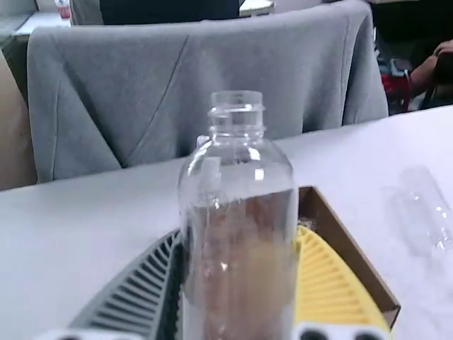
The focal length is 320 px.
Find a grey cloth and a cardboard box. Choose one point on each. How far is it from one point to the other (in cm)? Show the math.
Grey cloth: at (120, 95), depth ≈ 44.1 cm
Cardboard box: at (313, 207), depth ≈ 36.4 cm
Offset in the image plane ≈ 28.5 cm
Depth offset = 44.1 − 36.4 = 7.7 cm
Total distance = √(offset in the image plane² + depth offset²) = √(28.5² + 7.7²) = 29.5 cm
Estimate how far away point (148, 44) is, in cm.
40.1
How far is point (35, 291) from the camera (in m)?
0.332
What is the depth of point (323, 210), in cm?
34.4
